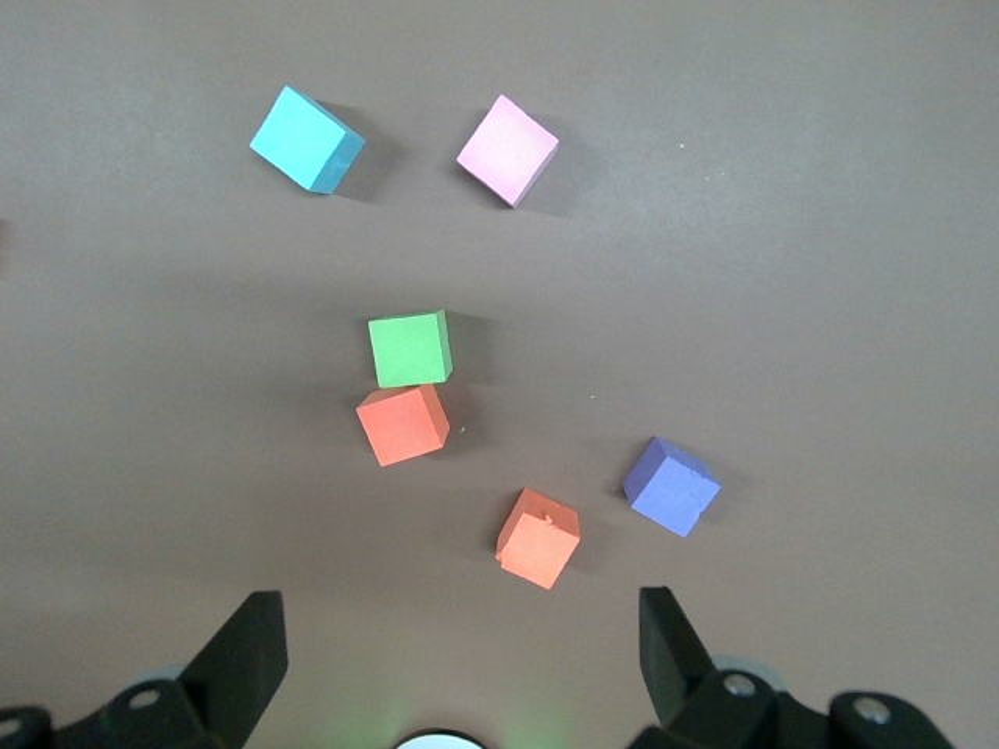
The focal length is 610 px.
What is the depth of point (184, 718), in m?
0.10
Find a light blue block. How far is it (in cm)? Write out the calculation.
Position in the image: (300, 136)
Edge pixels: (268, 114), (345, 172)
Size in pixels = √((345 − 268)² + (172 − 114)²) = 96 px
Real size ≈ 7.6 cm
Distance from the camera = focal length × real size ÷ size in pixels = 610 × 7.6 ÷ 96 = 48.3 cm
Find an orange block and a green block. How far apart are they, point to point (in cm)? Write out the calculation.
Orange block: at (403, 420), depth ≈ 53.9 cm
Green block: at (411, 347), depth ≈ 52.3 cm
Gap across the image ≈ 6.5 cm
Depth gap = 53.9 − 52.3 = 1.6 cm
Straight-line distance = √(gap across the image² + depth gap²) = √(6.5² + 1.6²) = 6.7 cm
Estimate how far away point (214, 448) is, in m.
0.62
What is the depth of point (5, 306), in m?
0.60
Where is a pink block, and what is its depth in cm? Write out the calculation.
Position in the image: (508, 149)
Edge pixels: (484, 181), (531, 119)
Size in pixels = √((531 − 484)² + (181 − 119)²) = 78 px
Real size ≈ 6.0 cm
Distance from the camera = focal length × real size ÷ size in pixels = 610 × 6.0 ÷ 78 = 46.9 cm
